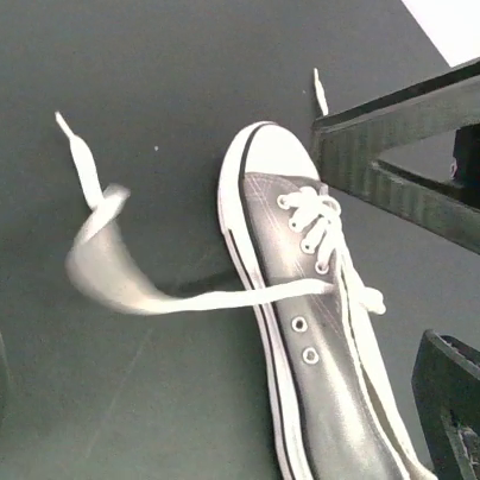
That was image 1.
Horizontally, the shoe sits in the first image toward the right.
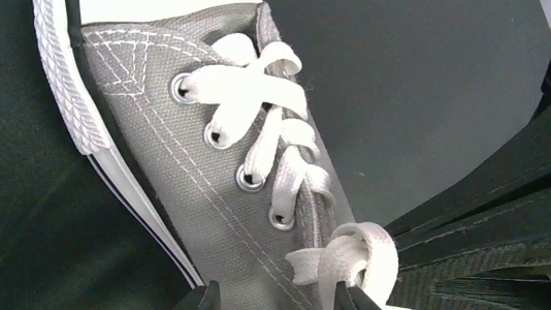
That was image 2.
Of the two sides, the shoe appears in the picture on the left.
